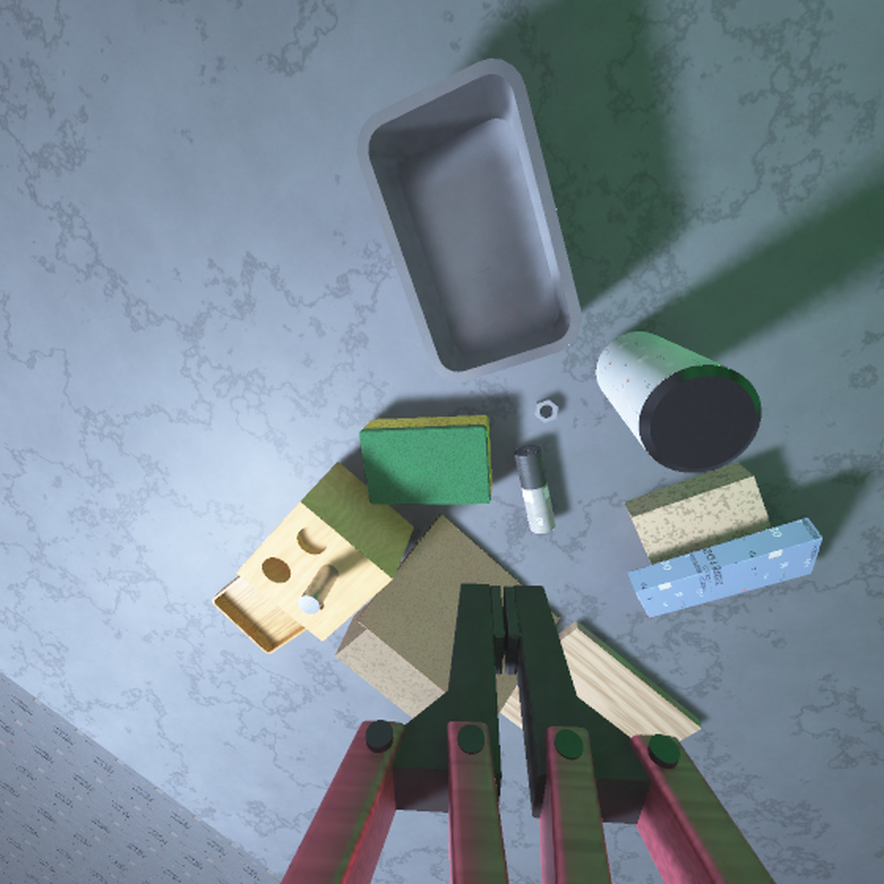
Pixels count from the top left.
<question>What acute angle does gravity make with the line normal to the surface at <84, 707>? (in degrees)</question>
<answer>about 0 deg</answer>
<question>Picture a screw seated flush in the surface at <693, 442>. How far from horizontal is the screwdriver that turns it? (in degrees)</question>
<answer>about 90 deg</answer>
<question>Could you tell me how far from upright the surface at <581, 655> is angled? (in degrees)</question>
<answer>about 90 deg</answer>
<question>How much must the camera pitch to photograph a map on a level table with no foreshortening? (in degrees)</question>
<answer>about 22 deg</answer>
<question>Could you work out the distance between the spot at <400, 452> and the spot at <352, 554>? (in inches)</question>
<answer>about 3 inches</answer>
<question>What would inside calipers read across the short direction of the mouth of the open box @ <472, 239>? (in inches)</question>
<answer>about 3 inches</answer>
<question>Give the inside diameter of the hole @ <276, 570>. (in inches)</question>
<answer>about 1 inch</answer>
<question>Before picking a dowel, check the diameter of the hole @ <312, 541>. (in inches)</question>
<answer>about 1 inch</answer>
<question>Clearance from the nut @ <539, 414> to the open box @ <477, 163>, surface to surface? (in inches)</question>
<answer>about 2 inches</answer>
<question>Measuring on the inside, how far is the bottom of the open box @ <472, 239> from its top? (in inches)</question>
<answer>about 3 inches</answer>
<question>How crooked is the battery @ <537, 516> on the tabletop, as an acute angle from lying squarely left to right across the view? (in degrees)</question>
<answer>about 76 deg</answer>
